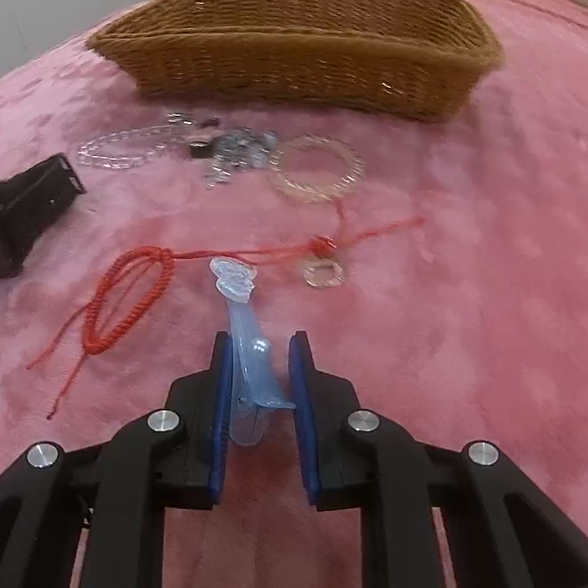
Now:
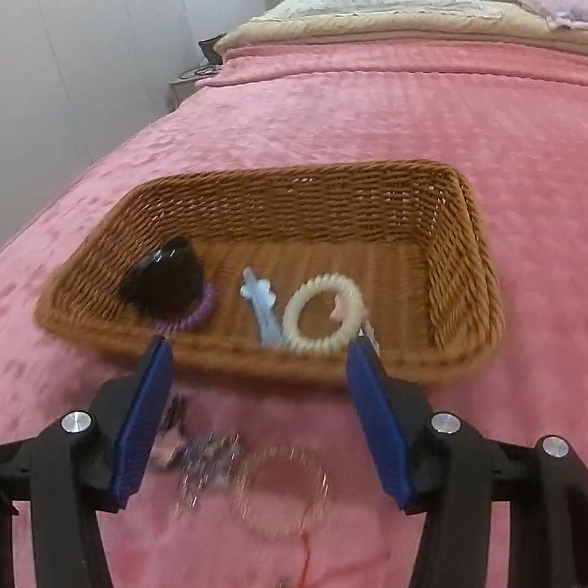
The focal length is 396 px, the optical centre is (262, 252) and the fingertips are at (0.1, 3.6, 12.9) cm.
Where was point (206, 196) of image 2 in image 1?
out of view
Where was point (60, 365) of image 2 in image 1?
[91, 110]
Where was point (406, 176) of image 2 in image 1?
[421, 1]
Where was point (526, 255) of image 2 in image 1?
[524, 85]
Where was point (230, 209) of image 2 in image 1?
[266, 8]
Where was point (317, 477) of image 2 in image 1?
[349, 162]
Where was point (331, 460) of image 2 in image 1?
[362, 151]
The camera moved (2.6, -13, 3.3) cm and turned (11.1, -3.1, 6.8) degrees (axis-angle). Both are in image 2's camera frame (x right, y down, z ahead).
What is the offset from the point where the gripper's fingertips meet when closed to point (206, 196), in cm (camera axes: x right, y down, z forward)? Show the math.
Match in image 1: out of view, so can't triangulate
Depth by eye ≈ 34.8 cm
Right of the camera = (x - centre x) * depth / focal length = (206 - 262) * 34.8 / 396 = -4.9 cm
Down from the camera = (y - centre y) * depth / focal length = (196 - 252) * 34.8 / 396 = -4.9 cm
Offset = (right, down, depth) - fingertips = (-4.9, -4.9, 34.8) - (0.1, 3.6, 12.9) = (-5.0, -8.5, 21.9) cm
If I closed now, would that point be between the fingertips? no
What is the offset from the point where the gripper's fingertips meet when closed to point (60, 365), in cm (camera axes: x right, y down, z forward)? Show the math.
Match in image 1: (91, 110)
Lens distortion: too large to triangulate
Depth by eye ≈ 27.2 cm
Right of the camera ≈ -15.9 cm
Down from the camera ≈ 8.9 cm
Offset = (right, down, depth) - fingertips = (-15.9, 8.9, 27.2) - (0.1, 3.6, 12.9) = (-16.0, 5.3, 14.3) cm
If I closed now, would that point be between the fingertips? no
